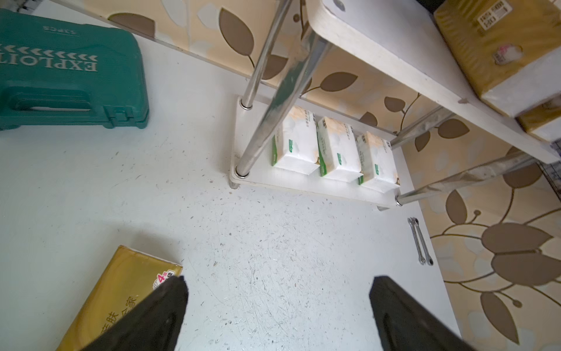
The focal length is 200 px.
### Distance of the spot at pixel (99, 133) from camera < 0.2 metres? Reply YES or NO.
NO.

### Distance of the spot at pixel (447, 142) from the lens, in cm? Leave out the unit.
73.3

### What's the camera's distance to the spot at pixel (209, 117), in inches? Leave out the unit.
18.3

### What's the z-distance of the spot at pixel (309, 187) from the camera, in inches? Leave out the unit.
17.1

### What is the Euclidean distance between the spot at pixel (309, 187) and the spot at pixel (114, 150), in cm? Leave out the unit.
38.1

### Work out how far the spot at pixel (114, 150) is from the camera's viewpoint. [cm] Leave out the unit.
35.3

